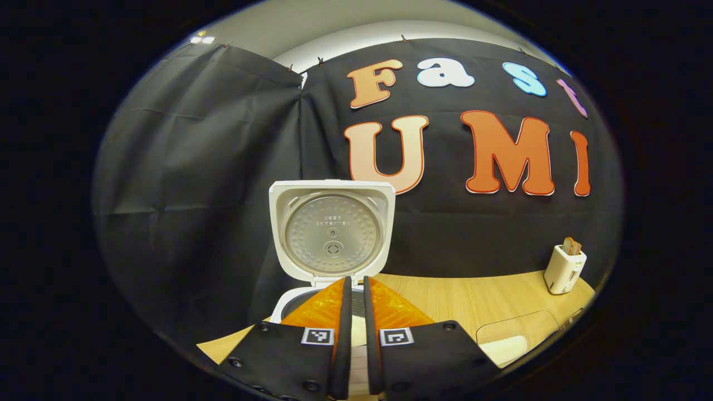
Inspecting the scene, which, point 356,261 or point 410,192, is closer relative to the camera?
point 356,261

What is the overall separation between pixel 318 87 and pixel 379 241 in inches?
43.60

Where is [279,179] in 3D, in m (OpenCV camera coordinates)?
(-0.381, -0.138, 0.822)

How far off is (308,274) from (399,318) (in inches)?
13.80

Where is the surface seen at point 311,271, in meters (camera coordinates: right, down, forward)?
(-0.105, 0.182, 0.382)

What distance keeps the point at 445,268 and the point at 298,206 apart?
0.604 m

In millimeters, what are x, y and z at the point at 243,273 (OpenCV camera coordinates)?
(-487, 345, 602)

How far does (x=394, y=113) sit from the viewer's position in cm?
61.8

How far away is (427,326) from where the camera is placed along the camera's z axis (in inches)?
2.57

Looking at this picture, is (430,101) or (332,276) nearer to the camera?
(332,276)

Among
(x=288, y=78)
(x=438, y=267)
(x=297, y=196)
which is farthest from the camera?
(x=288, y=78)

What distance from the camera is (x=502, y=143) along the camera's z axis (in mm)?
413

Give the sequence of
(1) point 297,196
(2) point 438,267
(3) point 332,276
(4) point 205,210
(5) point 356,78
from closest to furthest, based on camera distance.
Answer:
(1) point 297,196 → (3) point 332,276 → (4) point 205,210 → (2) point 438,267 → (5) point 356,78

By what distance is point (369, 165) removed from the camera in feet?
2.266

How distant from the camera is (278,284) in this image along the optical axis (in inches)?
28.74

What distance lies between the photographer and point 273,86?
790 mm

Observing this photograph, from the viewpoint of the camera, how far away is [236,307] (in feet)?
1.732

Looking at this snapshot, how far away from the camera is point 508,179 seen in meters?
0.425

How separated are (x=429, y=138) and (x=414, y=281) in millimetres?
623

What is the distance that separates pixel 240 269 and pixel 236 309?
0.232 metres

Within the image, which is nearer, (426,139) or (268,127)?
(426,139)

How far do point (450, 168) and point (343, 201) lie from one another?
405mm

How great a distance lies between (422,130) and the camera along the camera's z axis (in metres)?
0.561
